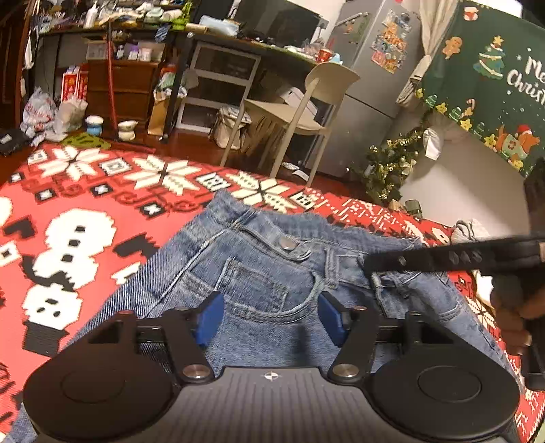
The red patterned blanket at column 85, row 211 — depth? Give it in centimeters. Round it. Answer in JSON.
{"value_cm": 19}
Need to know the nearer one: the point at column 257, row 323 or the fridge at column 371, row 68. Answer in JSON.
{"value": "point at column 257, row 323"}
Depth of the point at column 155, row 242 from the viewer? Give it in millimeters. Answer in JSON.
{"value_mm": 204}
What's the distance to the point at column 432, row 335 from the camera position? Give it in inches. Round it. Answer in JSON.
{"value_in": 3}
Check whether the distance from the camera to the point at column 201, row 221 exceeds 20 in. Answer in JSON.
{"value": false}
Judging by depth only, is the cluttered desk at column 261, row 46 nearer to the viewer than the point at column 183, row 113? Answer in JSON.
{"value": true}
